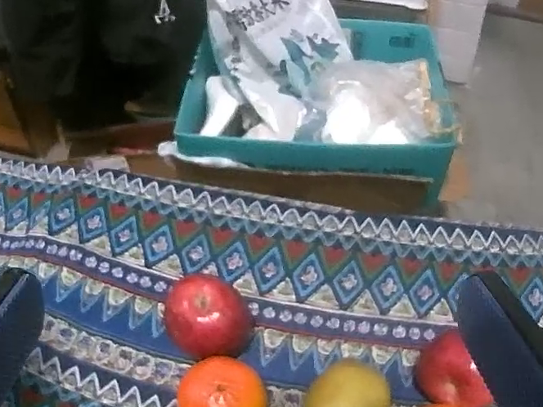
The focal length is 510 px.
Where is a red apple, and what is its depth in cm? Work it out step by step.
Pixel: (208, 319)
Endpoints: (163, 315), (250, 315)
Apparent size = 250 - 163 = 87 px
Actual size ≈ 6.8 cm
Distance = focal length × actual size / apparent size = 510 × 6.8 / 87 = 39.9 cm
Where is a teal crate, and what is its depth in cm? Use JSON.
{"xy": [376, 39], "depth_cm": 77.3}
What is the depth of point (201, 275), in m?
0.395
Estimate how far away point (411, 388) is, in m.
0.366
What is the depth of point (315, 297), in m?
0.434
